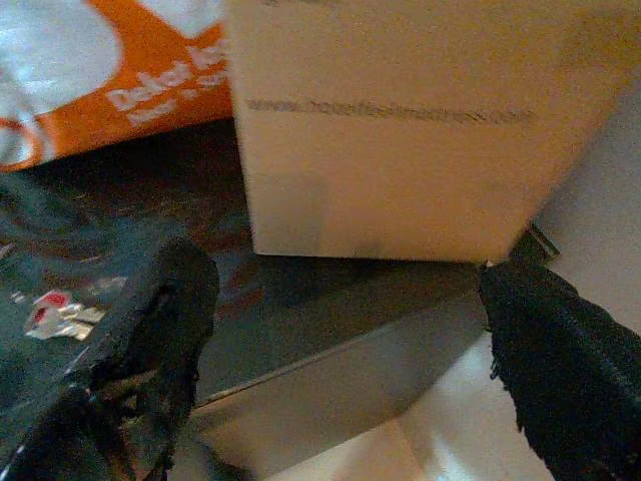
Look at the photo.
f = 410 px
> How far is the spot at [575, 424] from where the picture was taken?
Around 6.8 cm.
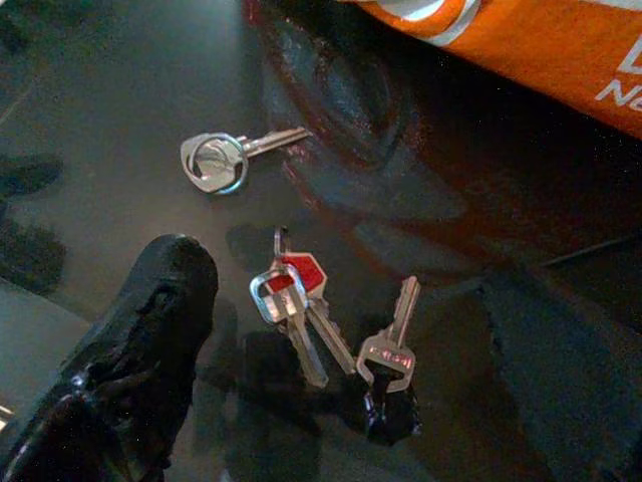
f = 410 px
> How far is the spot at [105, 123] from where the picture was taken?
Around 15.5 cm.
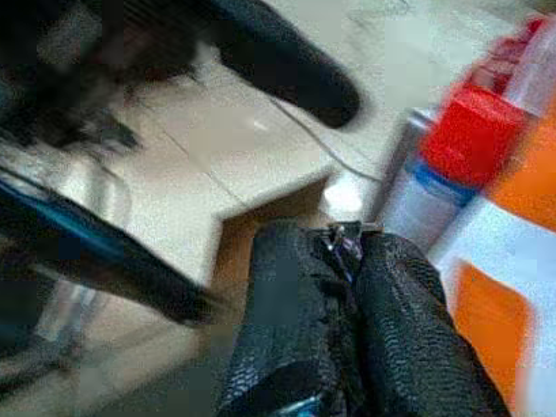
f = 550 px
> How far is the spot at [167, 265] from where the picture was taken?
Around 14.4 cm.
